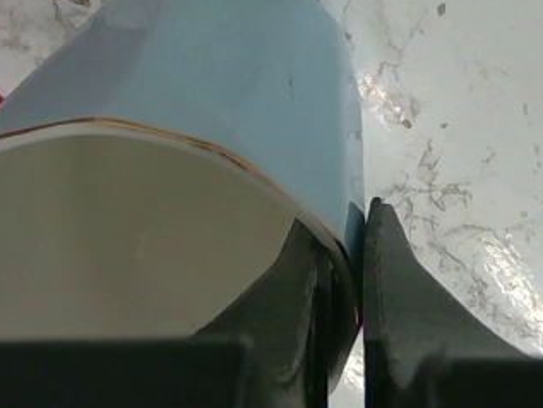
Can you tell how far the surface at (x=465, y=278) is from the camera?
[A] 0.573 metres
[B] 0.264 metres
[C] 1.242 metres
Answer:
[B]
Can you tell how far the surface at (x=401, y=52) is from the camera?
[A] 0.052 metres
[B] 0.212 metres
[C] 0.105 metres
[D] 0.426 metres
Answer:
[B]
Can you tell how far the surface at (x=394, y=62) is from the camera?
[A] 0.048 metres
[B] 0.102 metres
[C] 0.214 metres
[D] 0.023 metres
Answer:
[C]
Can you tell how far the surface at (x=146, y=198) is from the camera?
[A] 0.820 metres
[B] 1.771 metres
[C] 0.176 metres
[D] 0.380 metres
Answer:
[C]
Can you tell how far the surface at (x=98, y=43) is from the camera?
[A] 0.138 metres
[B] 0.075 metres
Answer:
[A]
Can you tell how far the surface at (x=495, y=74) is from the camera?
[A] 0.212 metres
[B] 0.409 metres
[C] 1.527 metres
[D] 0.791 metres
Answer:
[A]
